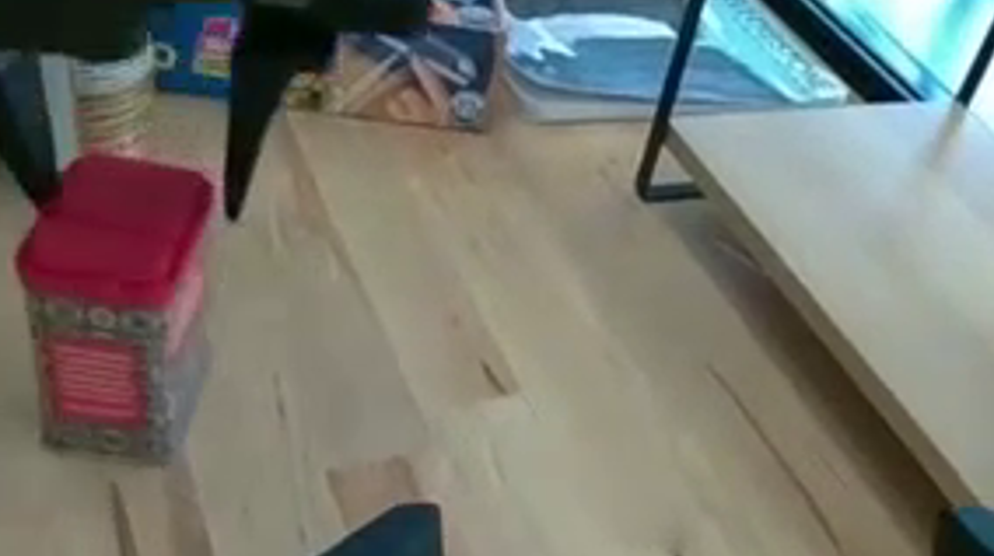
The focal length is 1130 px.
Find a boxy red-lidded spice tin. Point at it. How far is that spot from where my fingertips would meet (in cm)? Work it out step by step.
Where the fingertips would meet: pixel (699, 553), depth ≈ 10.9 cm
Boxy red-lidded spice tin: pixel (113, 246), depth ≈ 34.3 cm
Forward = object depth - fingertip depth = 34.3 - 10.9 = 23.4 cm
Right of the fingertips ≈ -15.5 cm
Down from the fingertips ≈ -5.3 cm
Straight-line distance = √(forward² + right² + down²) = √(23.4² + (-15.5)² + (-5.3)²) = 28.6 cm
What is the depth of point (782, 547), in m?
0.428
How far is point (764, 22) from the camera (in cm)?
75.0
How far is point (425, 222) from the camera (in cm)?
52.3
